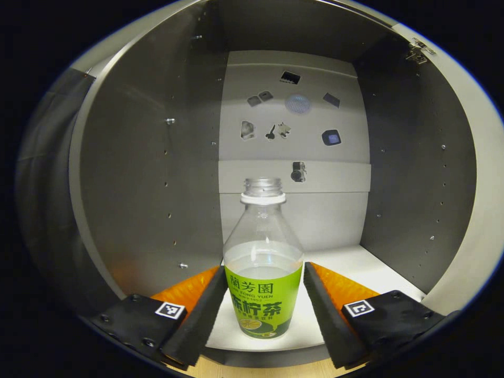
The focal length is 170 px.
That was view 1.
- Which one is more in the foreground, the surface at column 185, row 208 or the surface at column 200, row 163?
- the surface at column 185, row 208
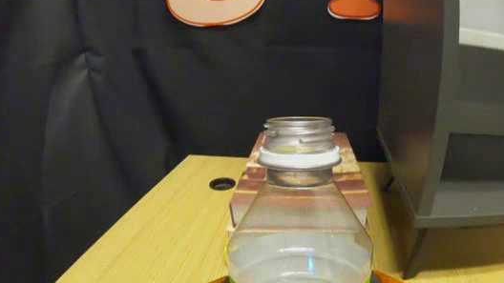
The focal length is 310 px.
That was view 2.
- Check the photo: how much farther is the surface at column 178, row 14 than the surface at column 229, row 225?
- 29.8 cm
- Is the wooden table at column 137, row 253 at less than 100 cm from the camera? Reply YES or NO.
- YES
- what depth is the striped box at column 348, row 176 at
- 36.8 cm
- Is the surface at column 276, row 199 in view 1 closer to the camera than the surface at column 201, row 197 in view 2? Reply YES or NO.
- YES
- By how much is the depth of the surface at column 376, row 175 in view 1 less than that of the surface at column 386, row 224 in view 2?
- 12.8 cm
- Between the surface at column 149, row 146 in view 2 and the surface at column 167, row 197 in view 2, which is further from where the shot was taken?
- the surface at column 149, row 146 in view 2
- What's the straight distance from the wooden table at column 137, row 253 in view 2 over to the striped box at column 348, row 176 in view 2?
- 33.3 cm
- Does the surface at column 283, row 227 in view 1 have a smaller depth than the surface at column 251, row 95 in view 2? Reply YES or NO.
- YES
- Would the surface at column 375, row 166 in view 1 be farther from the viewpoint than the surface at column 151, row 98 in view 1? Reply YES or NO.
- YES
